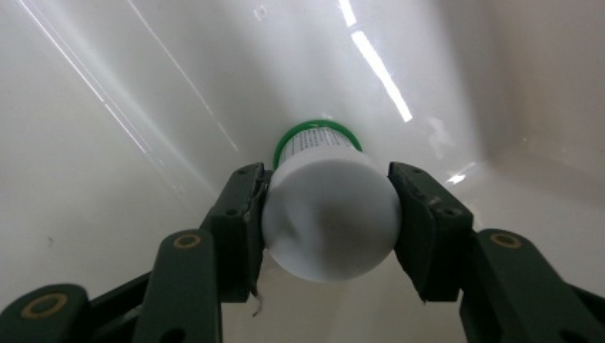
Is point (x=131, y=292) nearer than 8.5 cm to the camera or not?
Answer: Yes
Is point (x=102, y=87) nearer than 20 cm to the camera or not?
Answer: Yes
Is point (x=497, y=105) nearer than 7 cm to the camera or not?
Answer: No
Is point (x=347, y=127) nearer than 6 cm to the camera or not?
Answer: No
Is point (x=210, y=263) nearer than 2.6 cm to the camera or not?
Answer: No
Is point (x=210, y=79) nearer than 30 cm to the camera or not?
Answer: Yes
